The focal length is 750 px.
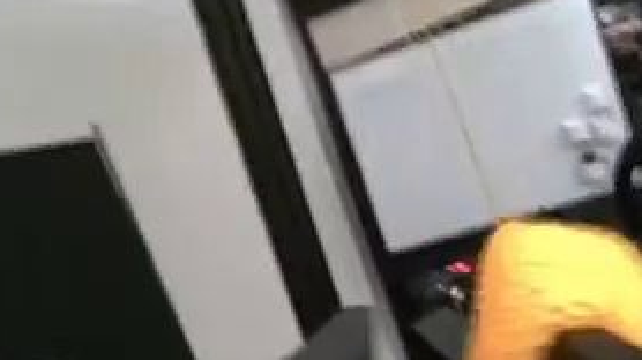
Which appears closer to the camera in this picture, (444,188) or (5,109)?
(5,109)

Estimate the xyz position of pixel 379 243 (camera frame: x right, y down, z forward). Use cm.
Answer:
(31.2, 32.7, 384.2)

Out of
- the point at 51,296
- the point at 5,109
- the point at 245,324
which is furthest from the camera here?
the point at 245,324

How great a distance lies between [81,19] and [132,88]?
0.371 m

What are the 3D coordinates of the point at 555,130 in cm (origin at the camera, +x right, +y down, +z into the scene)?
(109.0, -23.1, 339.3)

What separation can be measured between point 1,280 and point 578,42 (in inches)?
99.65

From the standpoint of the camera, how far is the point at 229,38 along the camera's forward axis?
2.223 ft

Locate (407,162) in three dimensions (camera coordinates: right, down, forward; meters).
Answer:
(0.440, -0.085, 3.718)

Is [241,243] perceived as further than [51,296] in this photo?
Yes

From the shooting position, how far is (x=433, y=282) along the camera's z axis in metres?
3.743

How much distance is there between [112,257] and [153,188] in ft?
1.760

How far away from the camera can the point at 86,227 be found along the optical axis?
9.870ft

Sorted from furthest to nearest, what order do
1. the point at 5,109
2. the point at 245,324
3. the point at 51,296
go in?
the point at 245,324 > the point at 5,109 > the point at 51,296

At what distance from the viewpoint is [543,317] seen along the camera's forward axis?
0.093 meters

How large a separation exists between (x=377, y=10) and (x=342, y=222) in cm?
113.7

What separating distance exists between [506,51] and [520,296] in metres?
3.538

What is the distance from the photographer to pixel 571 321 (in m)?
0.093

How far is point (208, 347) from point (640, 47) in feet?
8.166

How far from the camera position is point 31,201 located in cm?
280.0

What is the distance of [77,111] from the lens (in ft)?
11.088

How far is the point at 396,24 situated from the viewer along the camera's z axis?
394.2 cm

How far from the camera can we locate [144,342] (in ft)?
10.045
